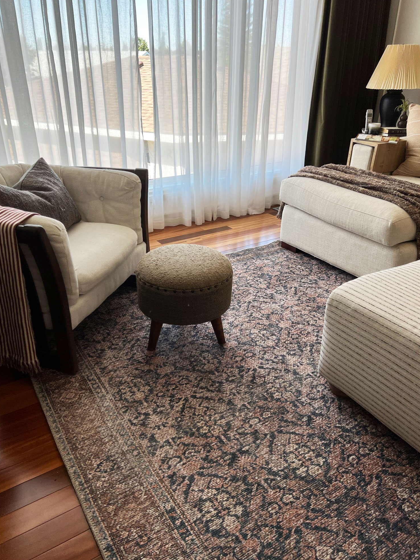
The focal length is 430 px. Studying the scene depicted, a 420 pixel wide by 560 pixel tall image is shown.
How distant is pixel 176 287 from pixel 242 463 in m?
0.68

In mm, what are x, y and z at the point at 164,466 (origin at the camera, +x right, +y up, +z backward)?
(-144, -593, -1350)

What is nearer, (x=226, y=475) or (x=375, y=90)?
(x=226, y=475)

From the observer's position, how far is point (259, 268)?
268 cm

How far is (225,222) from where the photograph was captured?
11.5 ft

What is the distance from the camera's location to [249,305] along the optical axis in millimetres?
2265

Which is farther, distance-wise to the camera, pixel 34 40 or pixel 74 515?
pixel 34 40

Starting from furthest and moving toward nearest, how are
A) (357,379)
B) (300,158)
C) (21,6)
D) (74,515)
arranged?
(300,158) > (21,6) > (357,379) > (74,515)

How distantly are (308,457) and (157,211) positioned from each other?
7.50ft

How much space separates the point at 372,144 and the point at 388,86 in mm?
726

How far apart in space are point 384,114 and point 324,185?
4.72 feet

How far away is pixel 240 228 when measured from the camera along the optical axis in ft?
11.1

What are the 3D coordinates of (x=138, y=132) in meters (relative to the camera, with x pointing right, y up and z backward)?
(-0.49, 1.02, -2.94)

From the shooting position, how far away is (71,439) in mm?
1442

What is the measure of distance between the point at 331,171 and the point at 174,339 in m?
1.56

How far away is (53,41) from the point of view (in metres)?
2.46

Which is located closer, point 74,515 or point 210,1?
point 74,515

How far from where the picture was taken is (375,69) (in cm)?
349

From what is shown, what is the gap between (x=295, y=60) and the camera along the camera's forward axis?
3504mm

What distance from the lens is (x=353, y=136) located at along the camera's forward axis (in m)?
4.04

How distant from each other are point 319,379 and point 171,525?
0.84 meters

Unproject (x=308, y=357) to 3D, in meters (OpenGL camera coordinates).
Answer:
(0.43, -0.34, -1.87)

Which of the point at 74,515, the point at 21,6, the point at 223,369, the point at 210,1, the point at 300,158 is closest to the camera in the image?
the point at 74,515
